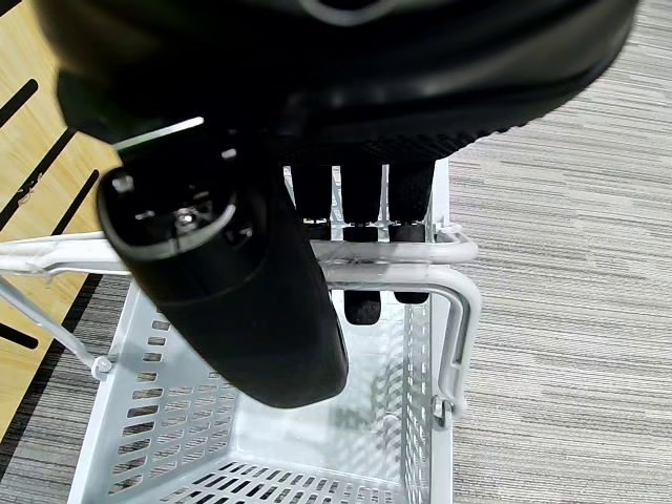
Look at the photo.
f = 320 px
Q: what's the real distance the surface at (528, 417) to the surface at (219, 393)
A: Estimated: 55.5 cm.
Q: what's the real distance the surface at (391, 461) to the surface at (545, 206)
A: Estimated: 80.3 cm.
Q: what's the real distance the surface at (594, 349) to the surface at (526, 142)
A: Estimated: 67.4 cm.
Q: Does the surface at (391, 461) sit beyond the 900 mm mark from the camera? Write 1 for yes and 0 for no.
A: 0
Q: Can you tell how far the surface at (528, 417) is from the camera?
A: It's about 58.5 cm away.
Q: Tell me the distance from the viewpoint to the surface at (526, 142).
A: About 101.7 cm.
